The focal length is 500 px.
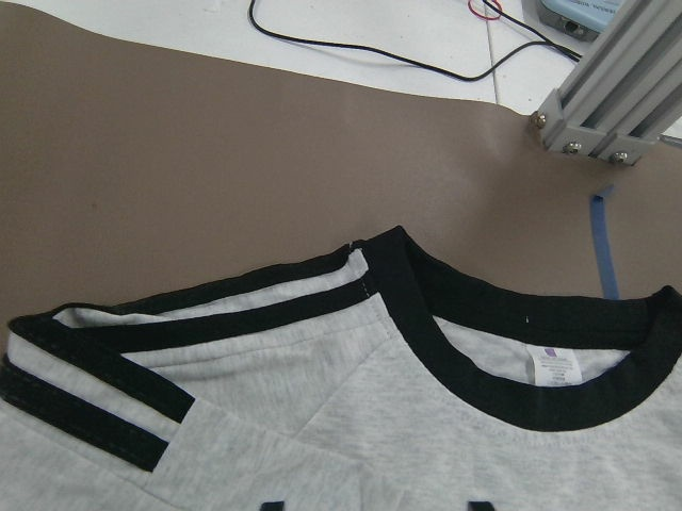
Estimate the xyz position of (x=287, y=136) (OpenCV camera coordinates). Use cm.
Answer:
(-3.1, -7.0, 28.4)

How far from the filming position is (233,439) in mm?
205

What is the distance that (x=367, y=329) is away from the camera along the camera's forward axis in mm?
237

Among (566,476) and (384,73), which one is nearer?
(566,476)

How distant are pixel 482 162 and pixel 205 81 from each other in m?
0.173

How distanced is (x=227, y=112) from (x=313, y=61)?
0.215m

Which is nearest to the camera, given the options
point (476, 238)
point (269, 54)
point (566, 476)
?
point (566, 476)

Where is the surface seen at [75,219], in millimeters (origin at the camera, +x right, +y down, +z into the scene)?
(-127, -18, 236)

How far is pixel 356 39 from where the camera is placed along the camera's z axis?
1.623 feet

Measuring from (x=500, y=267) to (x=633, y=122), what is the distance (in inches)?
4.78

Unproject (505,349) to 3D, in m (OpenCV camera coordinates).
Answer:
(0.082, 0.046, 0.247)

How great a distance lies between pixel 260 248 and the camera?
24.8 centimetres

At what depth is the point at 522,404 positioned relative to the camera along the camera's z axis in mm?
234

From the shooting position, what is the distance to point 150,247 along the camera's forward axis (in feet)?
0.778

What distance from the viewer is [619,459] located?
0.232 metres

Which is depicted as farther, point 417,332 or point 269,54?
point 269,54

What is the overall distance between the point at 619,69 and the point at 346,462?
241 mm

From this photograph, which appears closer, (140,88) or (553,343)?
(553,343)

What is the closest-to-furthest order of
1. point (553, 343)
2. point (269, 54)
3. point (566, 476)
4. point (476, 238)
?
point (566, 476) → point (553, 343) → point (476, 238) → point (269, 54)

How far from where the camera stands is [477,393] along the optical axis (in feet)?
0.763

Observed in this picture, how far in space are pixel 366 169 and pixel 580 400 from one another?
164mm

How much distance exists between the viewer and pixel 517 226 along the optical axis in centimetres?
28.6

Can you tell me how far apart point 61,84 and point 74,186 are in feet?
0.227
